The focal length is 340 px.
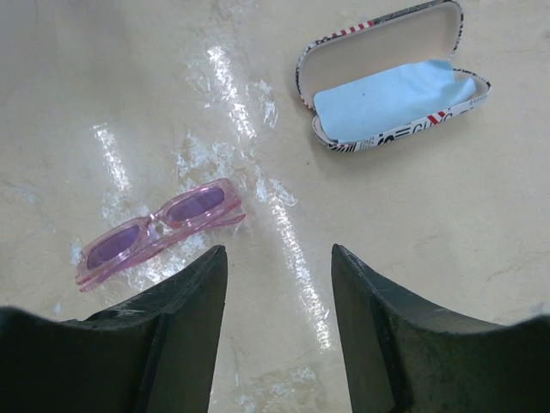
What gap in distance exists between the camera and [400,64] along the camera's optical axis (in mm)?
313

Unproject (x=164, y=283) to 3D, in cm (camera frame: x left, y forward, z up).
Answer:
(3.4, 9.9, -2.1)

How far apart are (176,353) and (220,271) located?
0.182ft

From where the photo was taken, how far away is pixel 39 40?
0.969 ft

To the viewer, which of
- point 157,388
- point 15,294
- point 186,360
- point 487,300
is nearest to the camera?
point 157,388

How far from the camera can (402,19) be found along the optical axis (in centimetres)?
28.2

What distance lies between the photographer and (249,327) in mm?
304

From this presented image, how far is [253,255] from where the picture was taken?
0.307 metres

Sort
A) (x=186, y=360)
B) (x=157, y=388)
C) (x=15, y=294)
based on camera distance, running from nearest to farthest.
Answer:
(x=157, y=388)
(x=186, y=360)
(x=15, y=294)

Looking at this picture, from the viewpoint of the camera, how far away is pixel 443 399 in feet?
0.181

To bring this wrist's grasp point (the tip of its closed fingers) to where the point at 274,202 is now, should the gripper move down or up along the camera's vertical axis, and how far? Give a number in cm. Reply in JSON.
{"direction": "up", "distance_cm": 2.6}

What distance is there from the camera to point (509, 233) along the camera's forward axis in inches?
13.12

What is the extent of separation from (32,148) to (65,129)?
3.2 cm

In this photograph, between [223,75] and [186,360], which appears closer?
[186,360]

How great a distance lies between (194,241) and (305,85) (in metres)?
0.168

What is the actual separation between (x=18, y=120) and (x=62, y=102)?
0.039m

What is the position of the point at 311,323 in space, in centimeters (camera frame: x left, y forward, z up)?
(-2.7, 31.0, -10.3)

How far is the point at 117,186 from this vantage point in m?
0.297

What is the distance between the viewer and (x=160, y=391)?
71mm

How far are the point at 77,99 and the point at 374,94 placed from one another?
0.266 meters

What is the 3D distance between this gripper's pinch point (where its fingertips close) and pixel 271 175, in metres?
0.170

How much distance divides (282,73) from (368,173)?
0.406 ft

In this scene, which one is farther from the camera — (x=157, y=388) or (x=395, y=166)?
(x=395, y=166)

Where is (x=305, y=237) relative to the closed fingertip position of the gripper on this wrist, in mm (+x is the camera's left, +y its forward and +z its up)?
(-23, 163, -5)

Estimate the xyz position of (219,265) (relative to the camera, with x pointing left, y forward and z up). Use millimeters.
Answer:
(24, 131, -21)

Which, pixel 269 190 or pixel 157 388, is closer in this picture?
pixel 157 388

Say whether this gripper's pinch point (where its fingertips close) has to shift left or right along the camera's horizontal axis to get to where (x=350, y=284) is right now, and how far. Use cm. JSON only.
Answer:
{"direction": "right", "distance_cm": 2.4}
